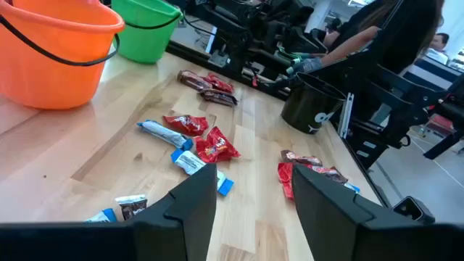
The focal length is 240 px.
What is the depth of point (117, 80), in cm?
46.0
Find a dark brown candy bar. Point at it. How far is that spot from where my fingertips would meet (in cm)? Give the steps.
Where the fingertips would meet: pixel (255, 174), depth: about 11.0 cm
Dark brown candy bar: pixel (213, 95), depth: about 53.7 cm
Ahead = object depth - fingertip depth = 53.7 - 11.0 = 42.7 cm
Right of the fingertips: about -5.7 cm
Down from the fingertips: about -10.5 cm
Straight-line distance = sqrt(ahead^2 + right^2 + down^2) = sqrt(42.7^2 + (-5.7)^2 + (-10.5)^2) = 44.3 cm
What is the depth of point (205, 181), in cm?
8.4
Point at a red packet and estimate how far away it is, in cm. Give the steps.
Position in the image: (191, 125)
Edge pixels: (166, 121), (207, 128)
Size in pixels = sqrt((207 - 166)^2 + (128 - 121)^2) = 42 px
True size: about 7.1 cm
Distance = focal length * true size / size in pixels = 240 * 7.1 / 42 = 40.6 cm
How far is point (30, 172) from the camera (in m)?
0.240
